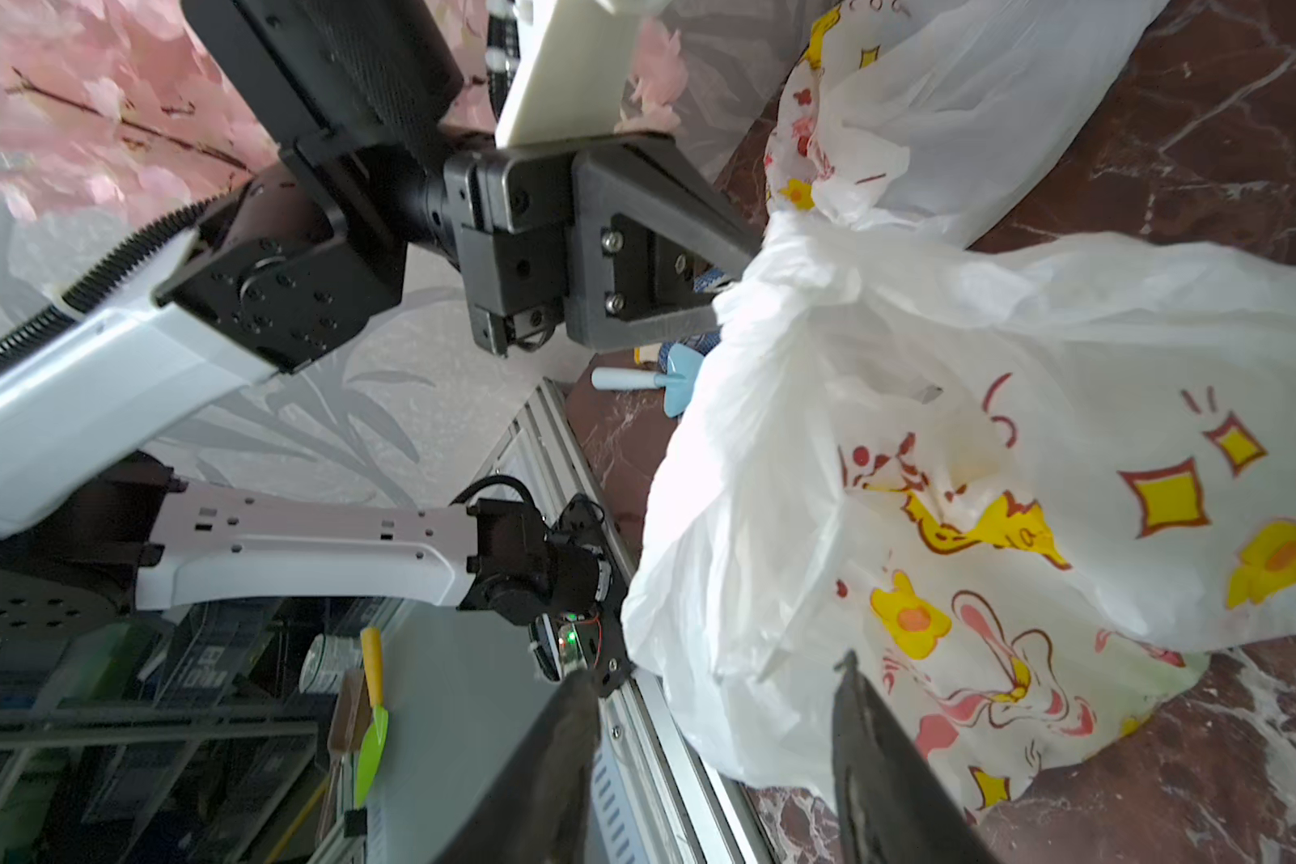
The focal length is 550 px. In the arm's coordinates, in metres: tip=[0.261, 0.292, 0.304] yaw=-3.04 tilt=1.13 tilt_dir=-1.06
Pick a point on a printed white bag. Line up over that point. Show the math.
Printed white bag: pixel (1031, 471)
Where the gripper would land: (994, 706)
Gap right in the picture: about 0.044 m
Gap up in the picture: about 0.054 m
Picture right, in the arm's axes = (cos(yaw), sin(yaw)) = (cos(-3.04), sin(-3.04)) = (-0.995, -0.101)
Picture up, in the arm's axes = (-sin(yaw), cos(yaw)) = (0.101, -0.995)
Move = gap right * picture right + gap up * picture up = 0.044 * (-0.995, -0.101) + 0.054 * (0.101, -0.995) = (-0.038, -0.058) m
New position = tip + move = (0.261, 0.292) + (-0.038, -0.058) = (0.223, 0.234) m
Distance to move = sqrt((-0.038)^2 + (-0.058)^2) = 0.069 m
Lined up before the move (within 0.02 m)? 0.069 >= 0.02, so no
